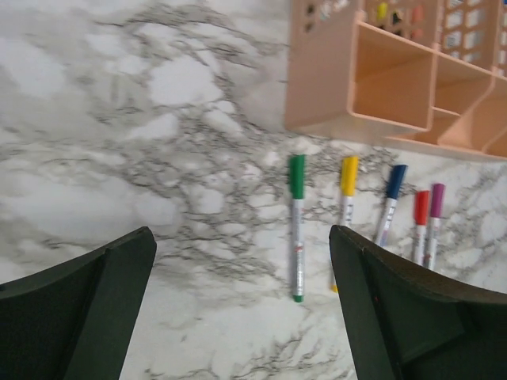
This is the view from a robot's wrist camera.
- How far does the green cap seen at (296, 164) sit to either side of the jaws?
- Estimate: 4.5 cm right.
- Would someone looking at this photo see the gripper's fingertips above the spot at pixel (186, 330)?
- Yes.
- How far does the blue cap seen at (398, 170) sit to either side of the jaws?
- Estimate: 16.6 cm right.
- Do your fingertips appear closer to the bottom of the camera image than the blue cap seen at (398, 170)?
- Yes.
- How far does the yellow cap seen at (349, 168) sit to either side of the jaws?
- Estimate: 10.2 cm right.
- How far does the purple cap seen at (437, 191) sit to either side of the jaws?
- Estimate: 22.8 cm right.
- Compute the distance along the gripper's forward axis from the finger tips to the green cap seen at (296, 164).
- Approx. 12.3 cm.
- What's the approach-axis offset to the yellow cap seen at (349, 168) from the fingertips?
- About 13.8 cm, forward only.
